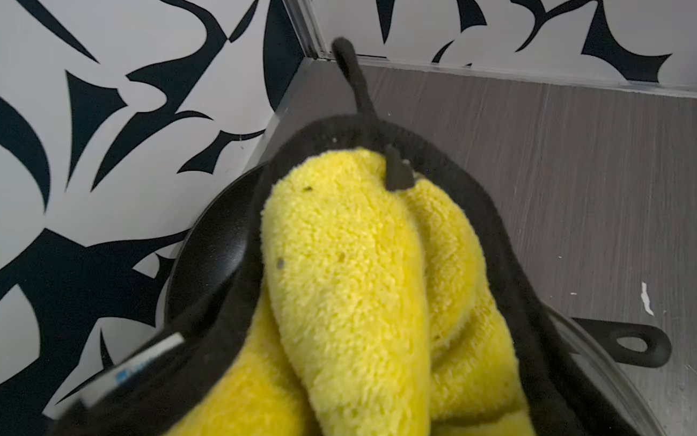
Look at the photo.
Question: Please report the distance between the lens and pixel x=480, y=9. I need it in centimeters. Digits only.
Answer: 53.8

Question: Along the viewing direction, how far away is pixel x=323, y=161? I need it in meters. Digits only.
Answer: 0.089

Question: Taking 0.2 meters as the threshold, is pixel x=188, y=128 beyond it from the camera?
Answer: Yes

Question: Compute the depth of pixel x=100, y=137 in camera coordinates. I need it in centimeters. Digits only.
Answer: 42.7

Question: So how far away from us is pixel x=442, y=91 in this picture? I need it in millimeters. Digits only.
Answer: 577

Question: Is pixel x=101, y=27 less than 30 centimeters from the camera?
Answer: No

